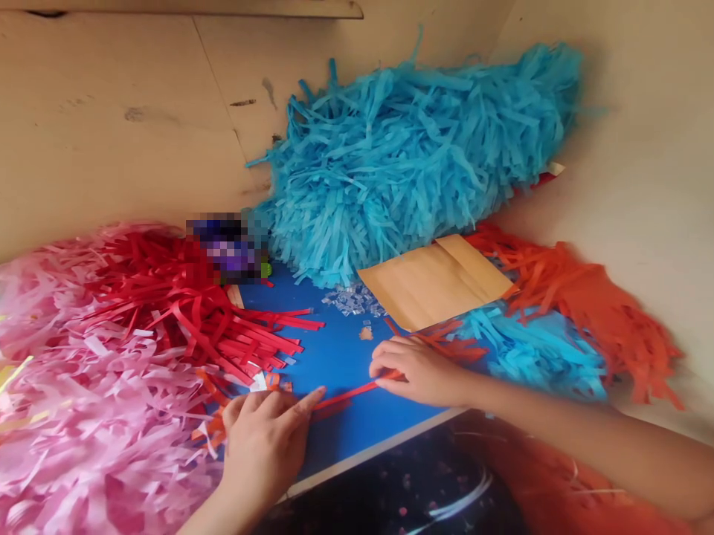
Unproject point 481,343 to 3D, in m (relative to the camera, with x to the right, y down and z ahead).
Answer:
(0.192, 0.156, 0.381)

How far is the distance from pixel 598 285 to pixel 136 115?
79.4 cm

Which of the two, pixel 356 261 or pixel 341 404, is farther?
pixel 356 261

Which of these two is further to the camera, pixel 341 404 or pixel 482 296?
pixel 482 296

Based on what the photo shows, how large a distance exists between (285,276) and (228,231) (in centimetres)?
18.3

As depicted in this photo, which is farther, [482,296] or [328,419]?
[482,296]

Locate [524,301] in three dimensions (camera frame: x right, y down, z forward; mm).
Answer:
(287, 78, 429)

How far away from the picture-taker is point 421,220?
413mm

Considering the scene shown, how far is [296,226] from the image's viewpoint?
42.9 cm

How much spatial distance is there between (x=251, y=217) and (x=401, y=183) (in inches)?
13.83

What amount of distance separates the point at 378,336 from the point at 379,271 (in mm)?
156

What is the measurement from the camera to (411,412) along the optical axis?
308 millimetres

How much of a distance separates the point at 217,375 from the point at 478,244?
54.1 cm

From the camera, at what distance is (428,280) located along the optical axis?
17.29 inches

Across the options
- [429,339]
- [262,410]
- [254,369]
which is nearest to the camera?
[262,410]

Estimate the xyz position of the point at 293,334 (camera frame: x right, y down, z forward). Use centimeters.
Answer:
(-10.3, 14.2, 37.0)

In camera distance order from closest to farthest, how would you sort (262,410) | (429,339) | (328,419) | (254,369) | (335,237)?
(262,410) < (328,419) < (254,369) < (429,339) < (335,237)

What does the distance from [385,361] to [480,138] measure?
43.3 cm

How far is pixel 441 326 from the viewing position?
392mm

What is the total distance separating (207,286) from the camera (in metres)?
0.39

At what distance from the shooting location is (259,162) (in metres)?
0.43

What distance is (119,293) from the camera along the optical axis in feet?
1.11

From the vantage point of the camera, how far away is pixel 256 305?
40.4 cm
